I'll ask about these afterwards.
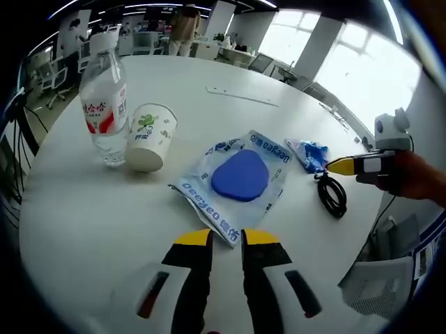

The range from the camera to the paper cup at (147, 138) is 15.1 cm.
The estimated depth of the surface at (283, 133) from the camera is 38.2 cm.
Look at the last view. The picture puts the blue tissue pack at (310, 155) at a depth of 33.5 cm.
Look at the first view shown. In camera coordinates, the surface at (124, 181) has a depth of 16.0 cm.
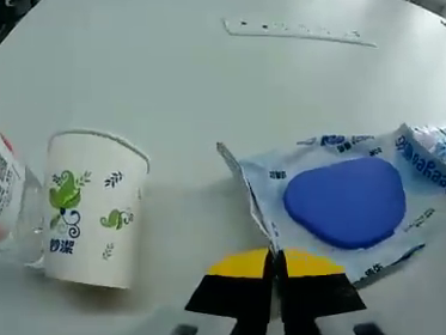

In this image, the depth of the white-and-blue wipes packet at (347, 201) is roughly 17.4 cm.
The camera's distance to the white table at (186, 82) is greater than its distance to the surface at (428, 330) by 13.6 cm.
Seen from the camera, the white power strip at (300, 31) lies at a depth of 34.9 cm.
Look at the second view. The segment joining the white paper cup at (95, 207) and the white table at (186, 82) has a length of 17.7 cm.
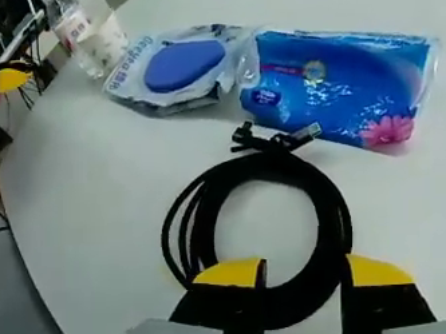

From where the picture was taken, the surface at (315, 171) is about 15.7 cm away.
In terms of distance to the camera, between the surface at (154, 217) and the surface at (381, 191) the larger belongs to the surface at (154, 217).
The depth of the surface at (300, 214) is 15.7 cm.
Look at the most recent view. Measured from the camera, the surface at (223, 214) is 18.3 cm away.
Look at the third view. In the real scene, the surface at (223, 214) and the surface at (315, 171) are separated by 6.6 cm, point to point.
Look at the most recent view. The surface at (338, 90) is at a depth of 17.8 cm.
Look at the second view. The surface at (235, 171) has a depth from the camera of 18.7 cm.
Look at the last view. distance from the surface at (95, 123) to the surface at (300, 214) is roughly 28.6 cm
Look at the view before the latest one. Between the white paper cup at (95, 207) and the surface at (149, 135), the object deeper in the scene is the surface at (149, 135).
